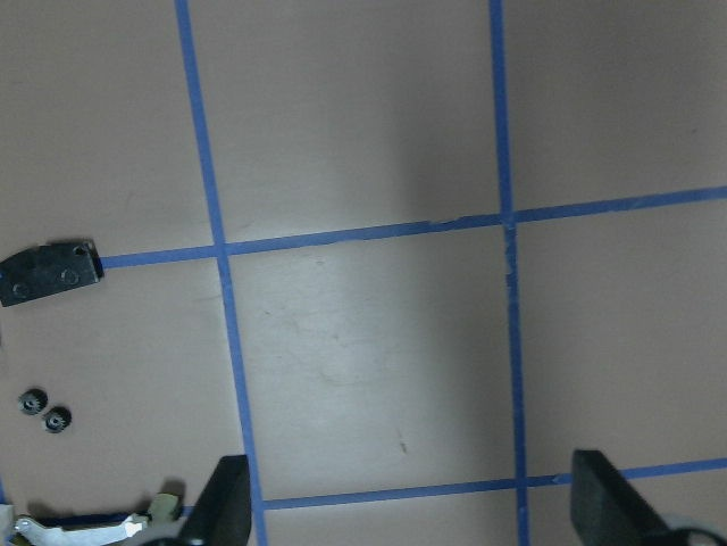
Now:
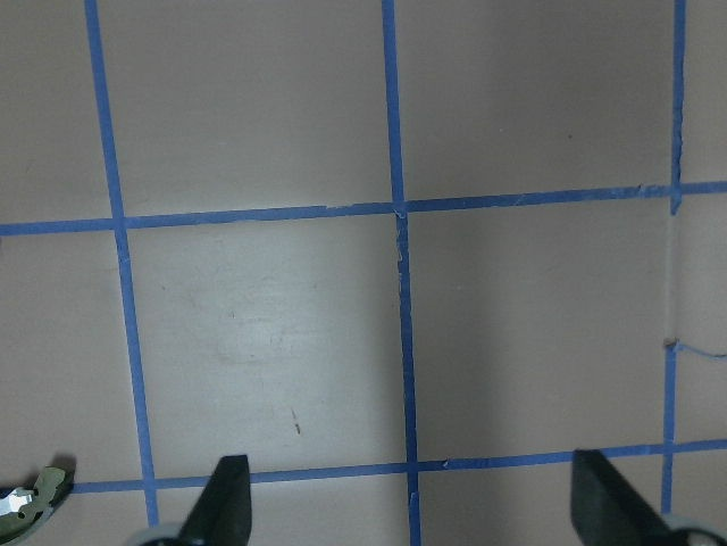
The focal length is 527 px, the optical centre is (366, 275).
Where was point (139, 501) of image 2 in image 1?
hidden
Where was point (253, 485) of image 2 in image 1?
[358, 504]
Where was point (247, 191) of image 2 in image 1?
[348, 211]
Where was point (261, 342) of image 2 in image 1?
[366, 363]
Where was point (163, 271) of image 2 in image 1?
[265, 295]
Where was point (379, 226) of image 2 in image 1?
[487, 239]
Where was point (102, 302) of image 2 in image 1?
[206, 328]
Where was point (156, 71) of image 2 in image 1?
[252, 93]
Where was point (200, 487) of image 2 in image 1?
[308, 508]
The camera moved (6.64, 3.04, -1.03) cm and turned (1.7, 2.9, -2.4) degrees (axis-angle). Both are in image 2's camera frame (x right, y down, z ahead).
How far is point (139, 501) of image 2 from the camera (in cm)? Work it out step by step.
Match in image 1: hidden, so can't triangulate
Estimated depth: about 48.6 cm
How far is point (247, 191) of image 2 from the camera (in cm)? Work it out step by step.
Match in image 1: (348, 211)
Lens distortion: small
Without the rotation = (348, 211) rotated by (-1.7, -2.9, 2.4) degrees = (324, 225)
Shift in x = 324 - 247 = 77 px
Pixels from centre = 324 - 366 = -42 px
Depth = (focal length * move right - pixels from centre * move ahead) / shift = (527 * 6.64 - (-42) * (-1.03)) / 77 = (3499.28 - 43.26) / 77 = 3456.02 / 77 = 44.9 cm
